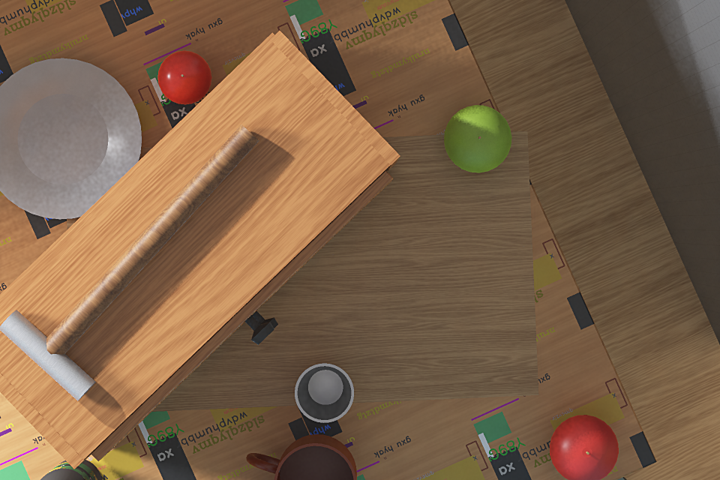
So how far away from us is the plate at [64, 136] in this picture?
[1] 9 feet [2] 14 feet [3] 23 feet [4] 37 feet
[1] 9 feet
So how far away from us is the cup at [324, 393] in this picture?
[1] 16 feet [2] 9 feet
[2] 9 feet
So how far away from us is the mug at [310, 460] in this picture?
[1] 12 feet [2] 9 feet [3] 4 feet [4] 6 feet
[2] 9 feet
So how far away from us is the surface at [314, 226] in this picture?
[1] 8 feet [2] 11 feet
[1] 8 feet
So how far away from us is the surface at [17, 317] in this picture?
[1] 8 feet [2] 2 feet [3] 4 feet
[1] 8 feet
